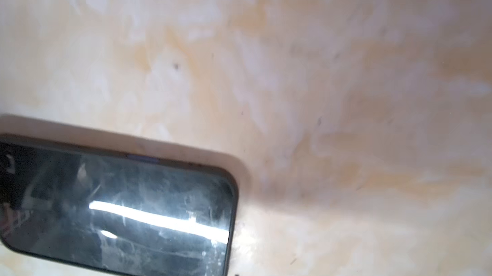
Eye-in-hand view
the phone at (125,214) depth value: 13.1 centimetres.
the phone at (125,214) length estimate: 14.2 centimetres.
